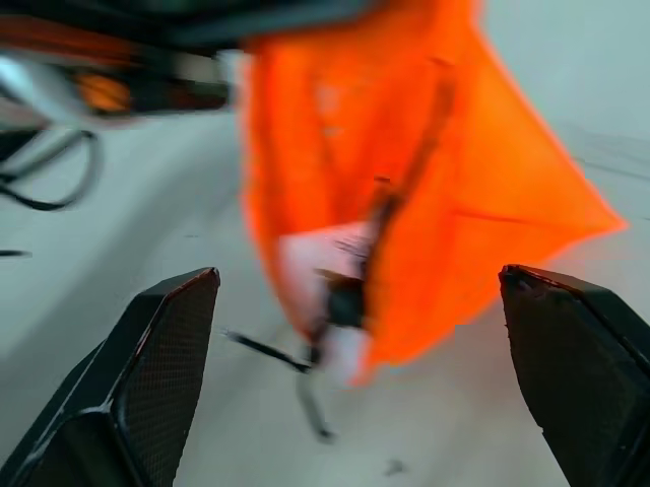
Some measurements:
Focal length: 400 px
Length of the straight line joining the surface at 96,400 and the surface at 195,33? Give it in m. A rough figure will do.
My estimate is 0.10 m.
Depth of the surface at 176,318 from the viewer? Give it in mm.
Its depth is about 76 mm.
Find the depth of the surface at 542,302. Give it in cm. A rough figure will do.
8 cm from the camera.
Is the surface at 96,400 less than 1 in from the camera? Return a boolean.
false
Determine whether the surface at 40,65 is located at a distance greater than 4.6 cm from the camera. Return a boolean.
true
